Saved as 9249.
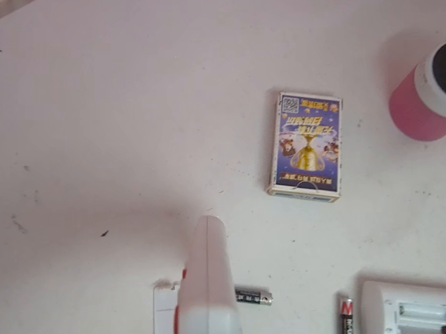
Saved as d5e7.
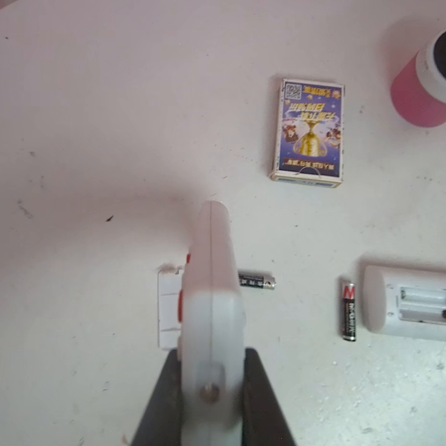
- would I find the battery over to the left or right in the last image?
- right
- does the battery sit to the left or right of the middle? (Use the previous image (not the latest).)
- right
